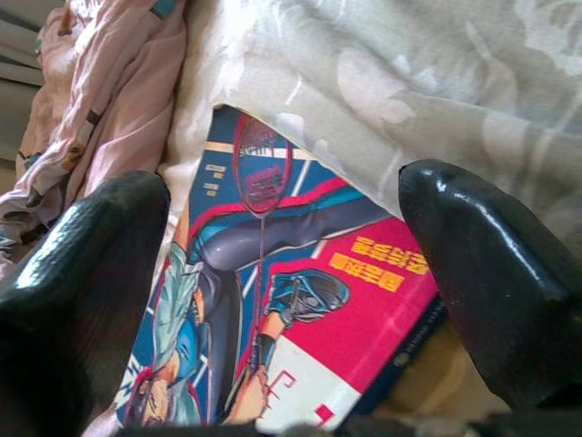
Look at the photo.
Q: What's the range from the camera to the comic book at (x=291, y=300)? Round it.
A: Roughly 15 centimeters.
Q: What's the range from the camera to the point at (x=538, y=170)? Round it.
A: Roughly 9 centimeters.
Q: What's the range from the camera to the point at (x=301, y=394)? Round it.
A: Roughly 13 centimeters.
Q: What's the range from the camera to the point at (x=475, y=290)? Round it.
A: Roughly 7 centimeters.
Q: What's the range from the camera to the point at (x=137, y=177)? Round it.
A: Roughly 9 centimeters.
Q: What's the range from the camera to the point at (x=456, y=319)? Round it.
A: Roughly 8 centimeters.
